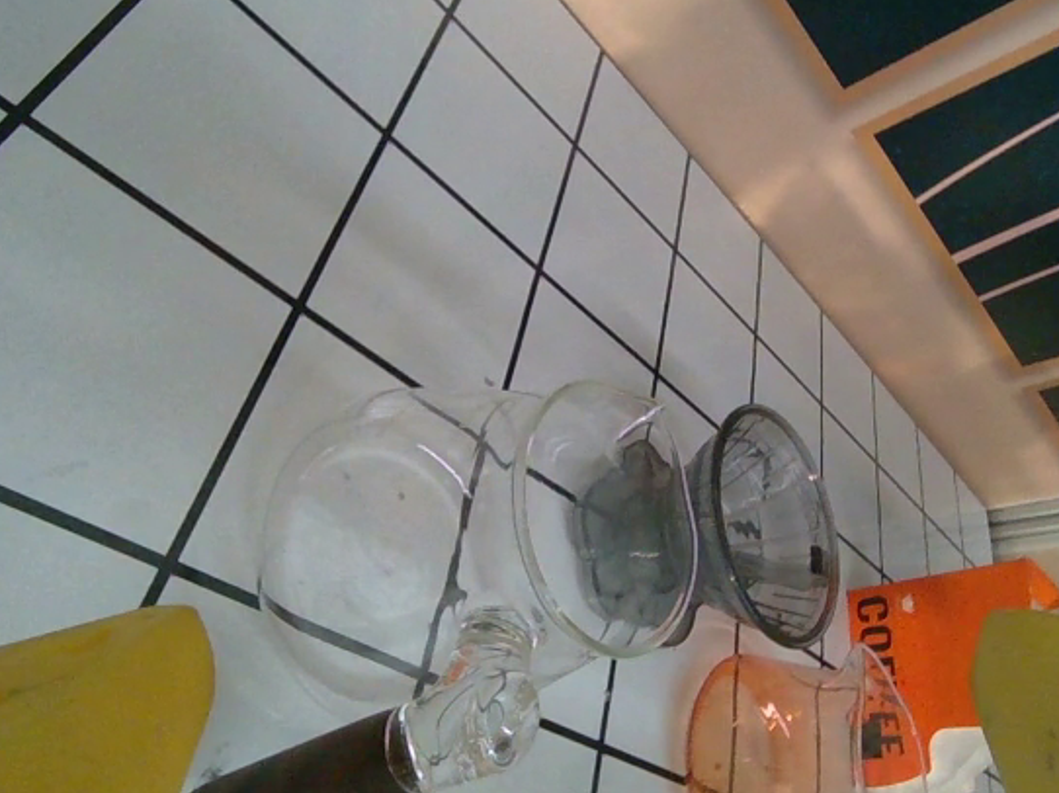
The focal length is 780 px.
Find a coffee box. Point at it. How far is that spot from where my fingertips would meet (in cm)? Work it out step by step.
Where the fingertips would meet: at (592, 645), depth: about 9.4 cm
Coffee box: at (946, 643), depth: about 48.1 cm
Forward = object depth - fingertip depth = 48.1 - 9.4 = 38.7 cm
Right of the fingertips: about 22.8 cm
Down from the fingertips: about 14.1 cm
Total distance = sqrt(forward^2 + right^2 + down^2) = sqrt(38.7^2 + 22.8^2 + 14.1^2) = 47.1 cm
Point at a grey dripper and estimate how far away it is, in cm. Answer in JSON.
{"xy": [761, 520], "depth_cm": 37.9}
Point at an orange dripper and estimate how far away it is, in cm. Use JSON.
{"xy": [780, 751], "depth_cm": 42.1}
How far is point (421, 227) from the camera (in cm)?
33.9
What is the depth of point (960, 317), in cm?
65.8
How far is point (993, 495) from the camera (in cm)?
87.8
